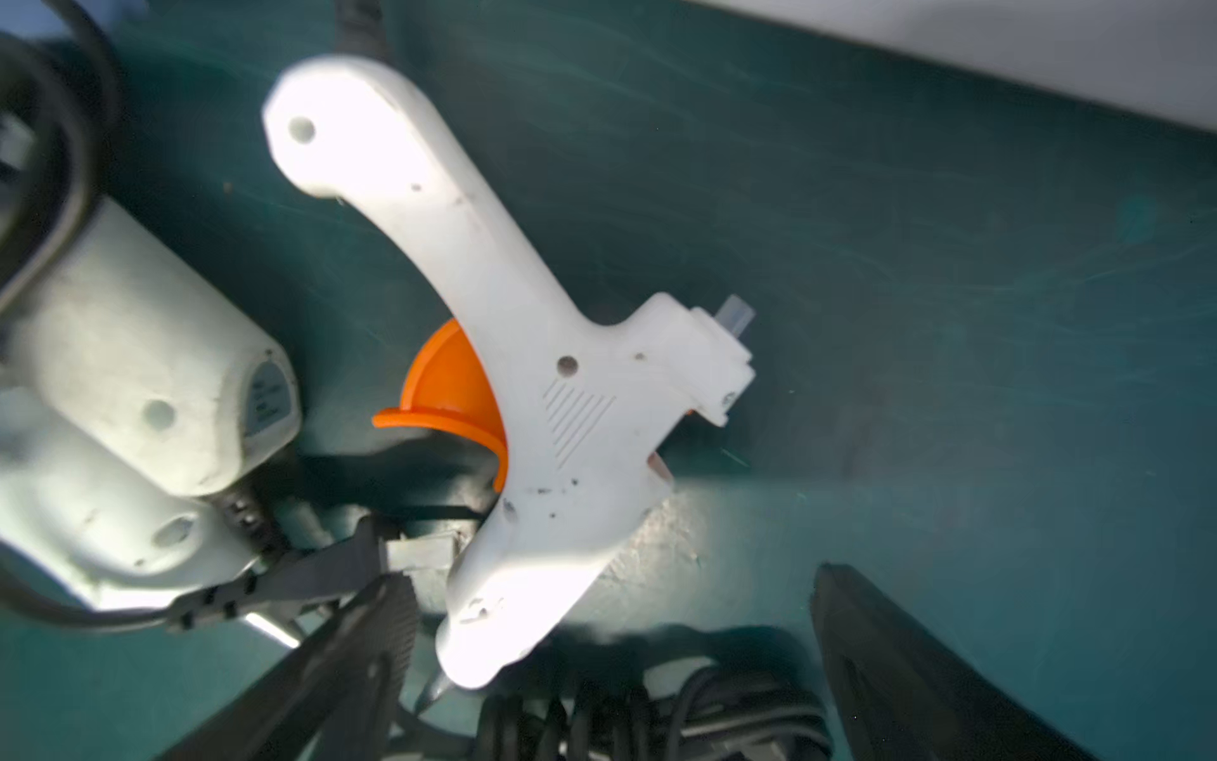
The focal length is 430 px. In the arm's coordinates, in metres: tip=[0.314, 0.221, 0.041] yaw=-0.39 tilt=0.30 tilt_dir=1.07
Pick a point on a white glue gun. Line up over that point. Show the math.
White glue gun: pixel (593, 387)
Going straight down, the gripper lands at: (621, 541)
Error right in the image ≈ -0.008 m
Error up in the image ≈ 0.048 m
Image right, in the arm's axes = (cos(yaw), sin(yaw)) = (cos(-0.39), sin(-0.39)) = (0.925, -0.380)
Image up, in the arm's axes = (-sin(yaw), cos(yaw)) = (0.380, 0.925)
Move = error right * image right + error up * image up = -0.008 * (0.925, -0.380) + 0.048 * (0.380, 0.925) = (0.011, 0.047) m
Goal = tip + move = (0.314, 0.221) + (0.011, 0.047) = (0.325, 0.268) m
Length of the move = sqrt(0.011^2 + 0.047^2) = 0.048 m
Lined up to begin with (within 0.02 m)? 0.048 >= 0.02, so no
